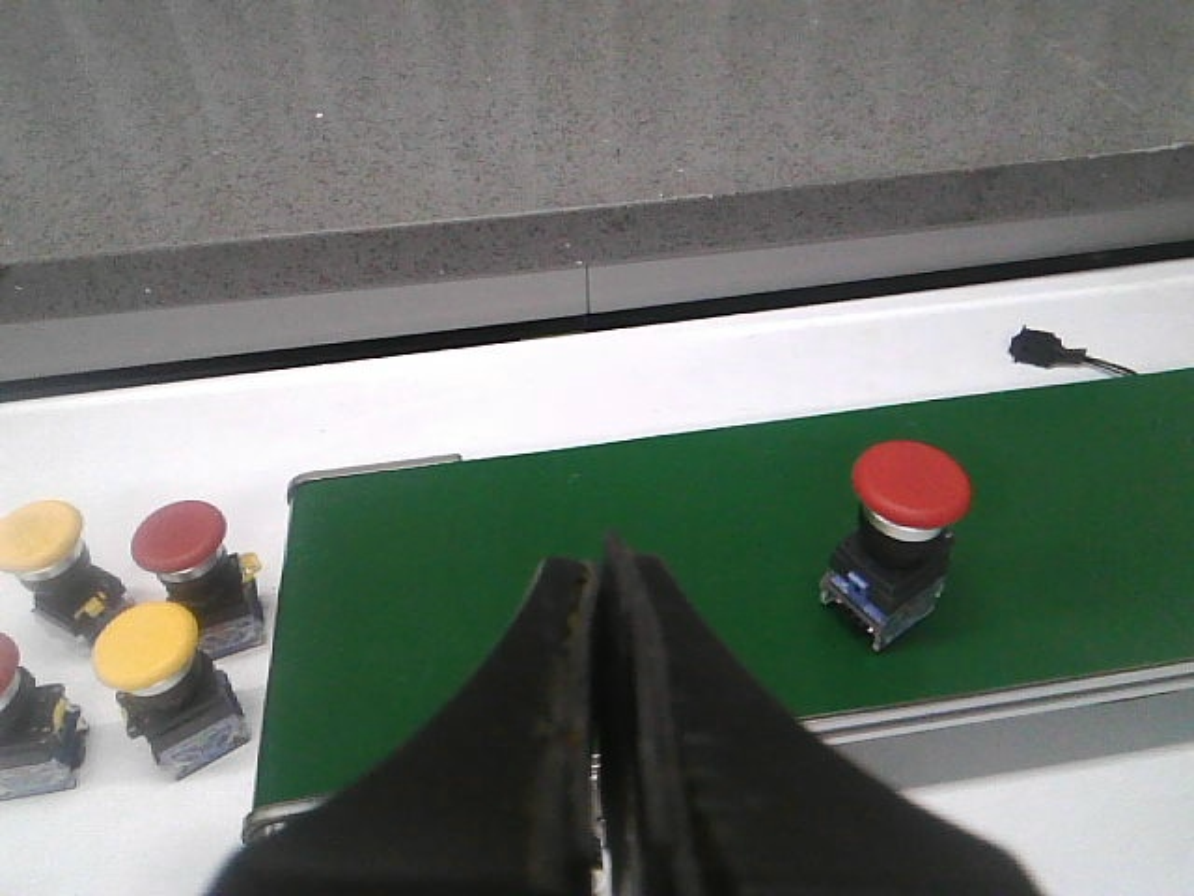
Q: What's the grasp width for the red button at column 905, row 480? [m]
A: Approx. 0.037 m.
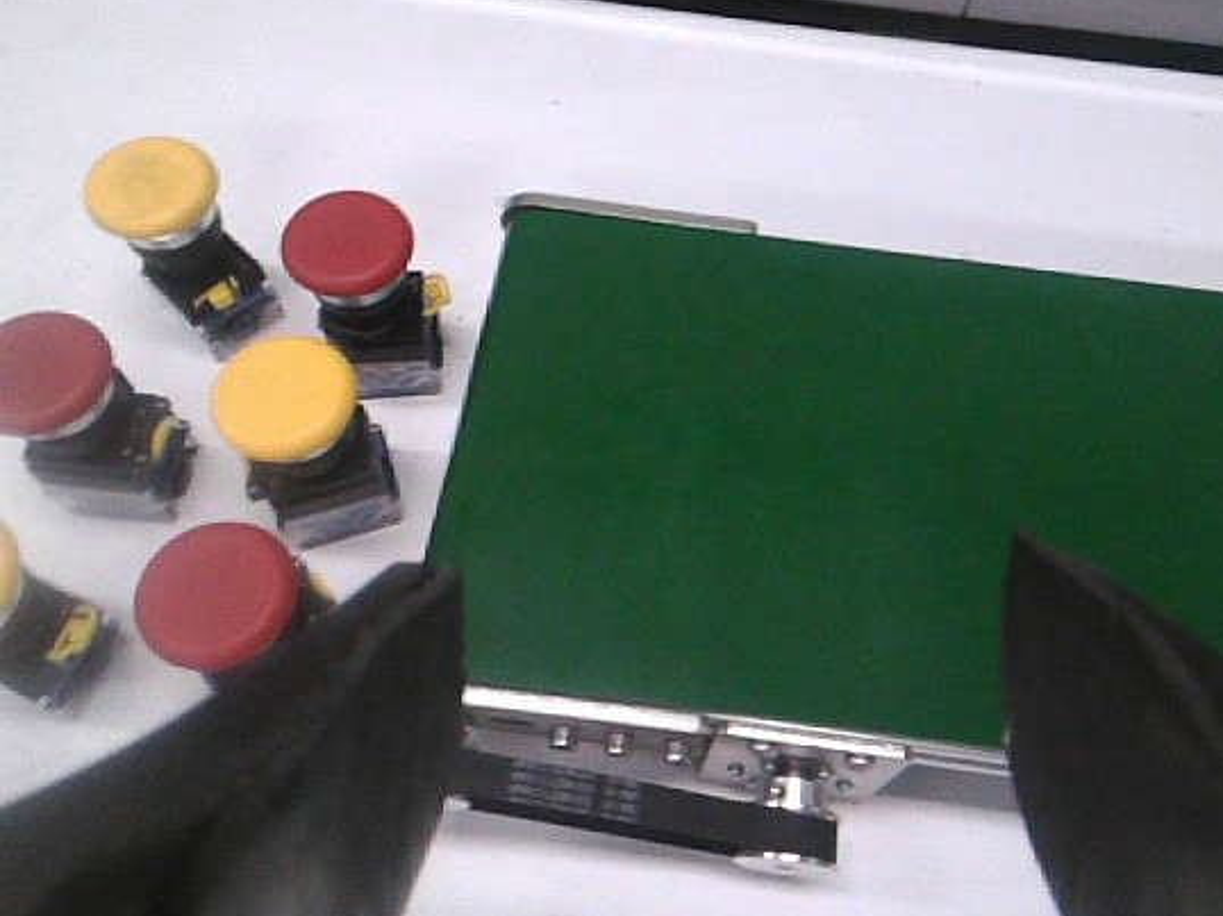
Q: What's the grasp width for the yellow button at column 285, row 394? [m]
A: Approx. 0.037 m.
